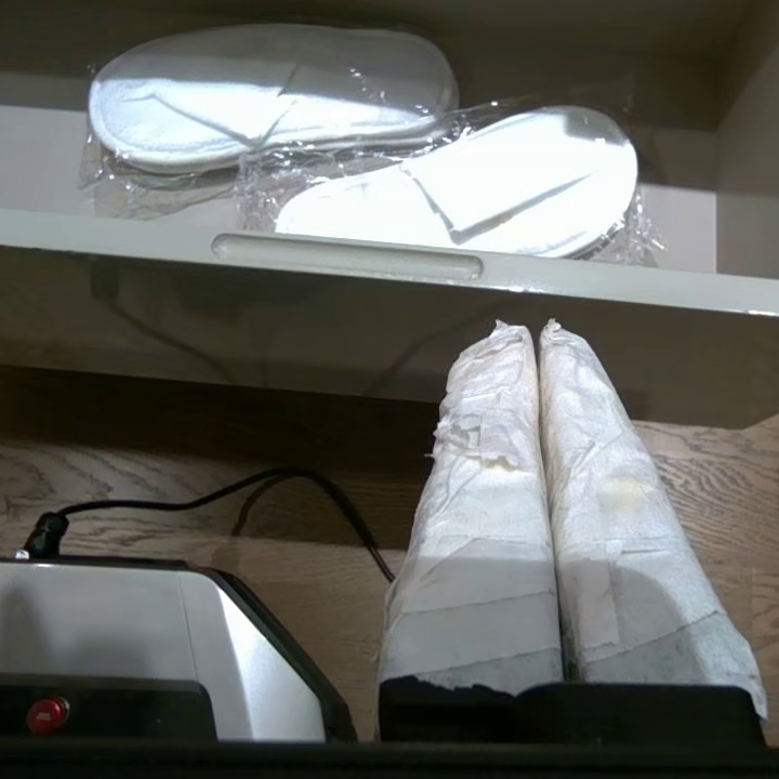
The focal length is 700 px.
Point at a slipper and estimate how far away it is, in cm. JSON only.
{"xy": [216, 93], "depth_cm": 51.4}
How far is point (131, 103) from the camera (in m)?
0.512
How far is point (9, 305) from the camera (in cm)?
38.4
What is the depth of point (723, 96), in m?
0.548
